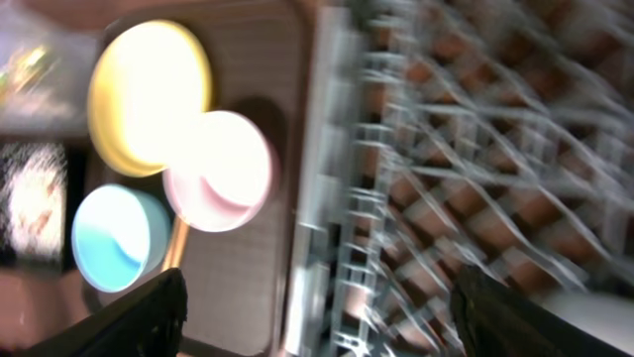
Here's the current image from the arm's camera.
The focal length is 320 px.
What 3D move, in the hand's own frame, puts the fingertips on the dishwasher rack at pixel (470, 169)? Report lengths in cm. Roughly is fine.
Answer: right: 13, down: 4 and forward: 18
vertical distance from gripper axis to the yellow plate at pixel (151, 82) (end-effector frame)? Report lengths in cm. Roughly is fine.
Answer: up: 1
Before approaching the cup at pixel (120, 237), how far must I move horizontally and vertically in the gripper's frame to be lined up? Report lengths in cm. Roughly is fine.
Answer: left: 26 and down: 18
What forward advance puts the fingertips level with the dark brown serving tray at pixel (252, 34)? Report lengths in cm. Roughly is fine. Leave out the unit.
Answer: 32
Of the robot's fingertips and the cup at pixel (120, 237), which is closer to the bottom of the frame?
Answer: the robot's fingertips
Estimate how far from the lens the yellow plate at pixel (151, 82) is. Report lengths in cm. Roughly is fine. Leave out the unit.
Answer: 41
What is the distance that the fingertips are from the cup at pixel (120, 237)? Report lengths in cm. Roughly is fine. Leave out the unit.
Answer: 42
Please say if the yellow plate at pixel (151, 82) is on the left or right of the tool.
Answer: left
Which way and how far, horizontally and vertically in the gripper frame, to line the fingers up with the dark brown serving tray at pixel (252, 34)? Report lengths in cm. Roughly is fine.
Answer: left: 7 and up: 7
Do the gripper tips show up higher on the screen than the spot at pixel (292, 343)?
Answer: yes
